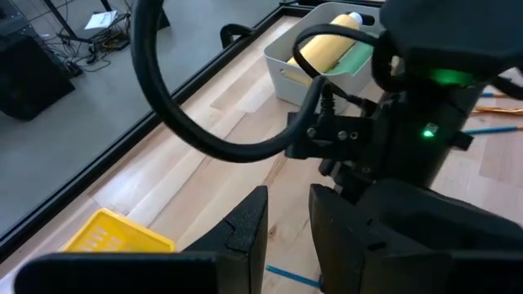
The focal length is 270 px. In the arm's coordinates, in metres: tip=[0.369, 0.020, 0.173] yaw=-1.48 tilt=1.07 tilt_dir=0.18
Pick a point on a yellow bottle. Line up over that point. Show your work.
Yellow bottle: pixel (324, 50)
Spot straight below the gripper: below the image
Error right in the image ≈ 0.060 m
Error up in the image ≈ 0.308 m
Image right, in the arm's axes = (cos(yaw), sin(yaw)) = (cos(-1.48), sin(-1.48)) = (0.091, -0.996)
Image up, in the arm's axes = (-sin(yaw), cos(yaw)) = (0.996, 0.091)
Move = error right * image right + error up * image up = 0.060 * (0.091, -0.996) + 0.308 * (0.996, 0.091) = (0.312, -0.032) m
New position = tip + move = (0.369, 0.020) + (0.312, -0.032) = (0.681, -0.012) m
Distance to move = sqrt(0.312^2 + (-0.032)^2) = 0.314 m
Already lined up (within 0.02 m)? 0.314 >= 0.02, so no
